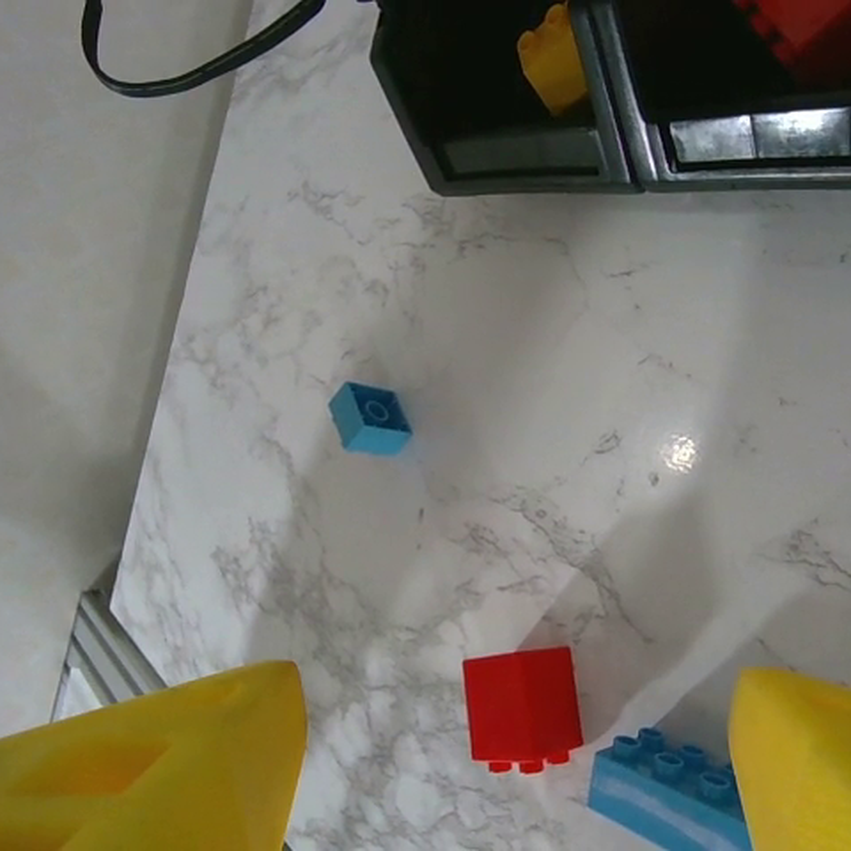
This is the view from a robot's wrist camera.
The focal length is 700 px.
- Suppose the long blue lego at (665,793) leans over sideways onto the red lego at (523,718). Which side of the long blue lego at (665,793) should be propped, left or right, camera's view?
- Left.
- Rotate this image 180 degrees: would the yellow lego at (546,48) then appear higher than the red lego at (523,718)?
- No.
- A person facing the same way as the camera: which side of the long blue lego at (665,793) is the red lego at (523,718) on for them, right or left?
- Left.
